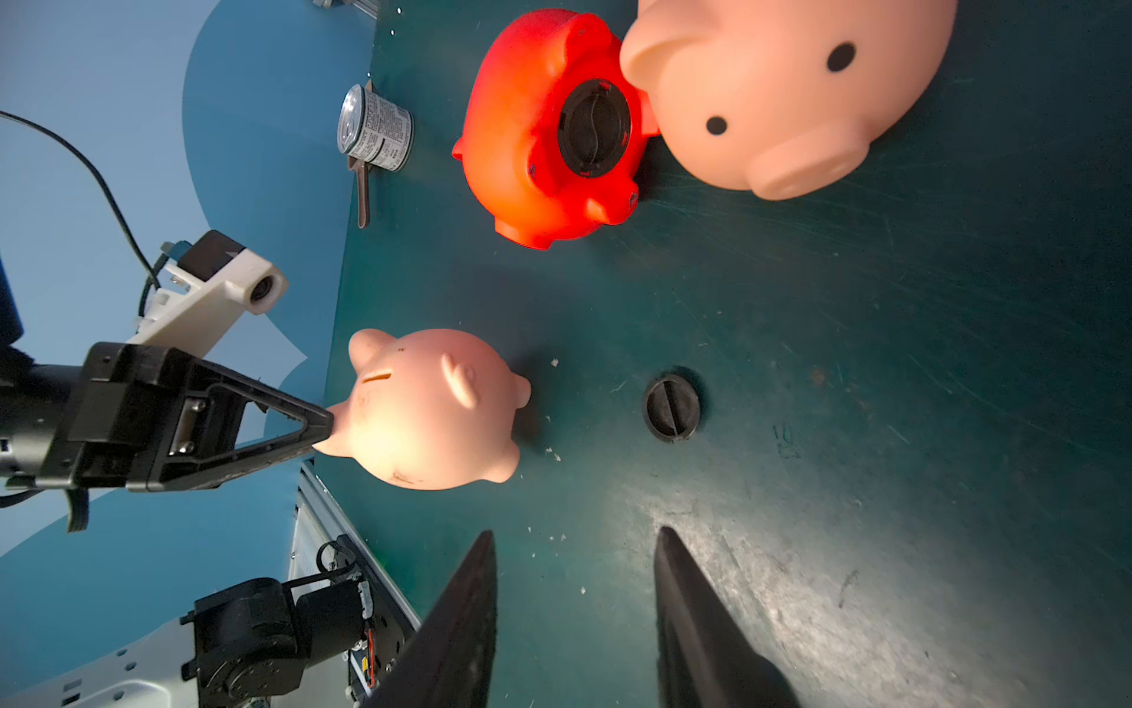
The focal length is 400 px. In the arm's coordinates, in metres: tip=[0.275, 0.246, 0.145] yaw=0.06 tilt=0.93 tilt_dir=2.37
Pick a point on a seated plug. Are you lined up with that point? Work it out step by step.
Seated plug: at (594, 126)
Where the gripper would land if lowered vertically: (754, 486)
Gap right in the picture ≈ -0.052 m
Gap up in the picture ≈ 0.173 m
Picture right, in the arm's axes = (cos(yaw), sin(yaw)) = (cos(0.06), sin(0.06)) = (0.998, 0.060)
Picture up, in the arm's axes = (-sin(yaw), cos(yaw)) = (-0.060, 0.998)
Move = gap right × picture right + gap up × picture up = -0.052 × (0.998, 0.060) + 0.173 × (-0.060, 0.998) = (-0.062, 0.170) m
Target = tip + move = (0.275, 0.246) + (-0.062, 0.170) = (0.213, 0.416) m
Length of the move = √((-0.062)² + 0.170²) = 0.181 m
Lined up (within 0.02 m)? 0.181 ≥ 0.02, so no
